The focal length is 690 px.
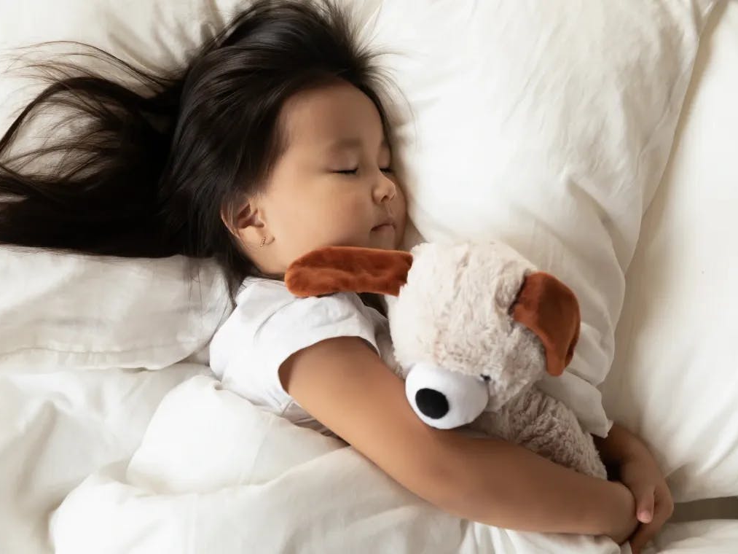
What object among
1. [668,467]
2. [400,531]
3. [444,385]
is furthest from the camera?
[668,467]

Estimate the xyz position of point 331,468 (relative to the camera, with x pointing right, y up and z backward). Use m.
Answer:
(-0.04, -0.19, -0.69)

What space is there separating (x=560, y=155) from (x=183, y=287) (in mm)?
482

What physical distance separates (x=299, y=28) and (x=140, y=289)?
1.30ft

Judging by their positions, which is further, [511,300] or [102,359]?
[102,359]

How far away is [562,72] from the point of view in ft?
2.51

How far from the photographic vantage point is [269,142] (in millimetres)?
832

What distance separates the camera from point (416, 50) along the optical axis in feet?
2.82

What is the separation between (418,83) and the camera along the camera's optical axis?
0.86 m

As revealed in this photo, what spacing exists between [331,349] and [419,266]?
17 centimetres

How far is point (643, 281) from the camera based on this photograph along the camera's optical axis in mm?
796

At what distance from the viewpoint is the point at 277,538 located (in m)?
0.64

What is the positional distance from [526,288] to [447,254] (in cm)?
7

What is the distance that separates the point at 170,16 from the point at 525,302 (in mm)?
672

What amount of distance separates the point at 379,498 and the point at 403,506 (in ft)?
0.09

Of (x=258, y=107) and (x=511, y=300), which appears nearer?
(x=511, y=300)

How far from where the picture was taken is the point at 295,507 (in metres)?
0.66

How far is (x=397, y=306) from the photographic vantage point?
63 cm

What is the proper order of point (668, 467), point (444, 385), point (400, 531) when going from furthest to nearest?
point (668, 467)
point (400, 531)
point (444, 385)

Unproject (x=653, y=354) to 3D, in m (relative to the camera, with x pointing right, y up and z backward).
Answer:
(0.32, -0.09, -0.77)

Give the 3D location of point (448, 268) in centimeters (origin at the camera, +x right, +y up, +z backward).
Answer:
(7, 1, -59)

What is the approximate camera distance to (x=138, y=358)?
2.74ft

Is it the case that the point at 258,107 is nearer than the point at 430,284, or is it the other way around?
the point at 430,284
